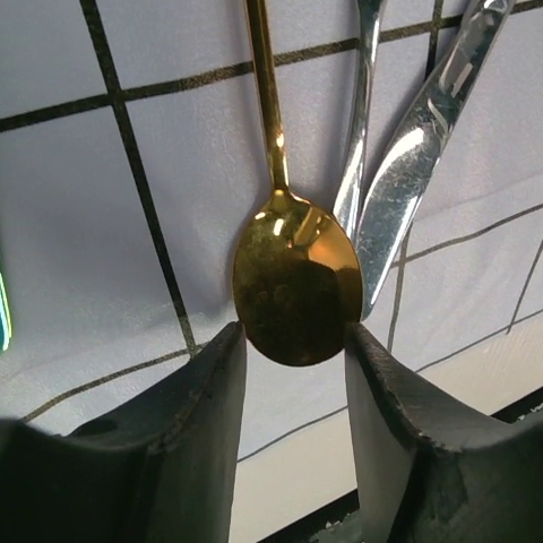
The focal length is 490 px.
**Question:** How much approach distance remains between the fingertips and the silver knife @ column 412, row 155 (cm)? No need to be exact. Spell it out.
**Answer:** Four centimetres

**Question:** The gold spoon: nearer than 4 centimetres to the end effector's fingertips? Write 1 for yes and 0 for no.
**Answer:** 1

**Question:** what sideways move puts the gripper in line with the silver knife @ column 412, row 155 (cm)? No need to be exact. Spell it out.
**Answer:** Four centimetres right

